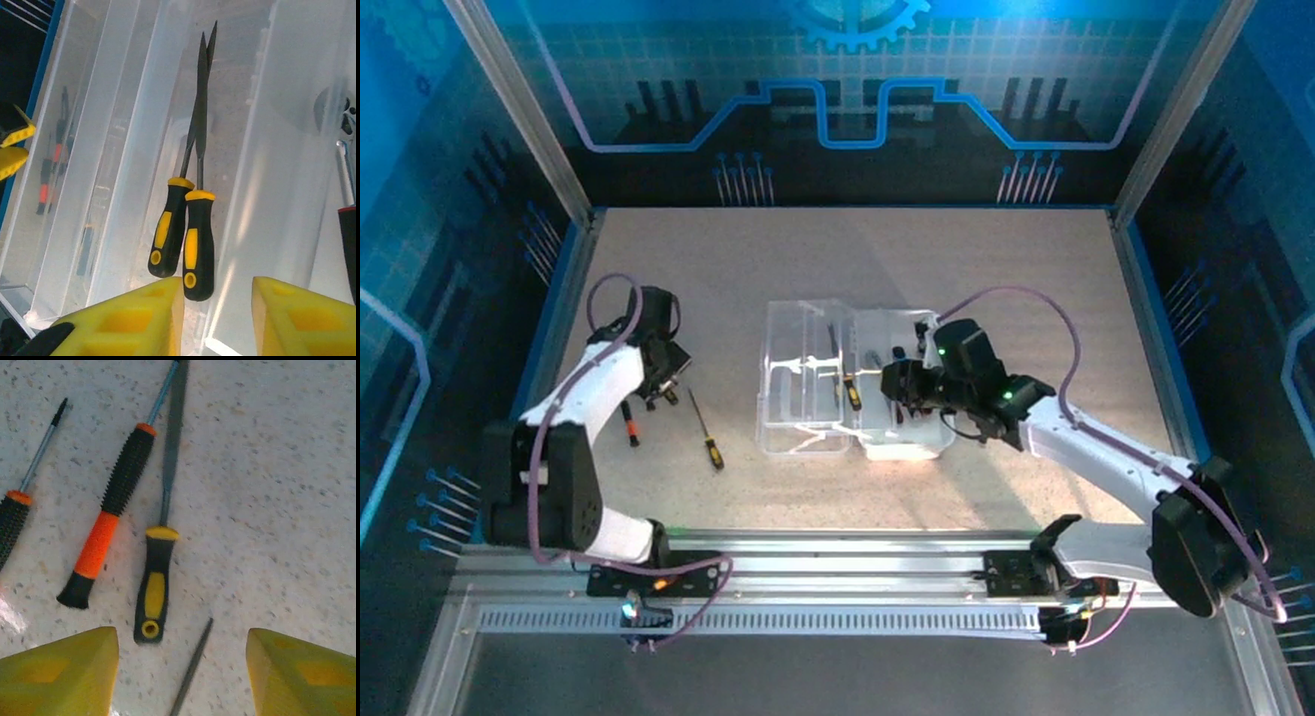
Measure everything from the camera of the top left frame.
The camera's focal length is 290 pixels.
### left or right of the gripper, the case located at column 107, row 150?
Left for the case located at column 107, row 150.

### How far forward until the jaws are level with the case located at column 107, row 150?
11.6 centimeters ahead.

